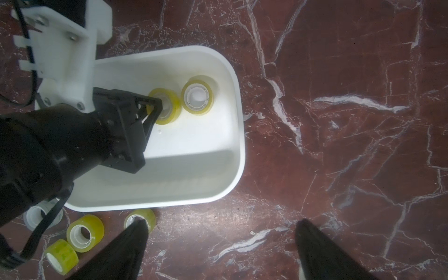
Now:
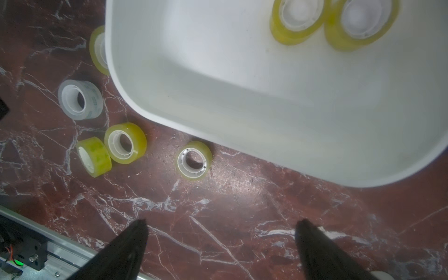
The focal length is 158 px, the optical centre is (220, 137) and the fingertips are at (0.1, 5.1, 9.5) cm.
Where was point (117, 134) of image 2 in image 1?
[76, 229]
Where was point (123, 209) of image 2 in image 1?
out of view
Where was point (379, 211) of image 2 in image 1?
[280, 201]
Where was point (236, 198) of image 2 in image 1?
[184, 238]
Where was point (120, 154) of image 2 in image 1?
[82, 244]
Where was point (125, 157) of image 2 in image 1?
[87, 245]
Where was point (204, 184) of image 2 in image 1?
[157, 238]
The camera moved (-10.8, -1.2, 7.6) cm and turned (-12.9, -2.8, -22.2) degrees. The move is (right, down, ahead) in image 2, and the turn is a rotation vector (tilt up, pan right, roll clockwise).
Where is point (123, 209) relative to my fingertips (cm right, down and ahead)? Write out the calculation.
Match in image 1: out of view, so can't triangulate
Depth ≈ 24.4 cm
Right of the camera ≈ -15.0 cm
Down from the camera ≈ 10.4 cm
From the fingertips = (right, down, depth) - fingertips = (-15.0, 10.4, 24.4) - (0.1, 5.1, 9.5) = (-15.1, 5.3, 14.9) cm
Would the fingertips close on that exact spot? no
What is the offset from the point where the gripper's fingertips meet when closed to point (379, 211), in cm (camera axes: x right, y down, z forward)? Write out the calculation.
Match in image 1: (280, 201)
Lens distortion: small
Without the rotation = (280, 201) rotated by (12.9, 2.8, 22.2) degrees = (263, 182)
Shift in x = 263 - 379 = -116 px
Pixels from centre = 263 - 220 = 43 px
Depth = (focal length × move right - pixels from centre × move ahead) / shift = (158 × (-10.8) - 43 × 7.6) / (-116) = (-1706.4 - 326.8) / (-116) = -2033.2 / (-116) = 17.5 cm
Right of the camera ≈ 17.8 cm
Down from the camera ≈ 7.8 cm
From the fingertips = (right, down, depth) - fingertips = (17.8, 7.8, 17.5) - (0.1, 5.1, 9.5) = (17.7, 2.7, 8.0) cm
Would the fingertips close on that exact spot? no
